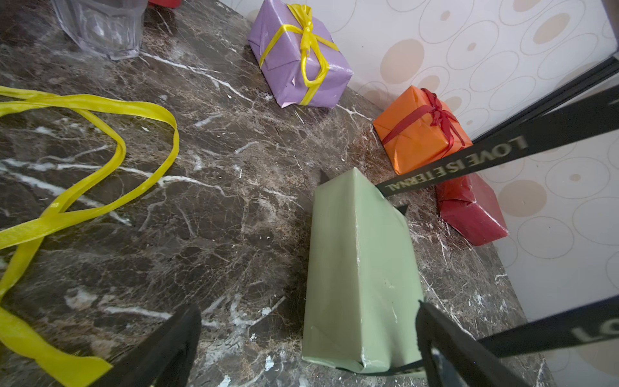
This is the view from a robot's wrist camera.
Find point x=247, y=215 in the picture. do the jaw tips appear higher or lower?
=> lower
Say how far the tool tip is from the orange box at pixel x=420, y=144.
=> 426 millimetres
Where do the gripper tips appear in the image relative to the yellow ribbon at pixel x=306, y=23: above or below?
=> below
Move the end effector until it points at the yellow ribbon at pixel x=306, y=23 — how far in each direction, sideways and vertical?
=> left by 0 millimetres, up by 158 millimetres
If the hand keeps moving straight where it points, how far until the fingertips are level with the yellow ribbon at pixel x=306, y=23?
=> 355 millimetres
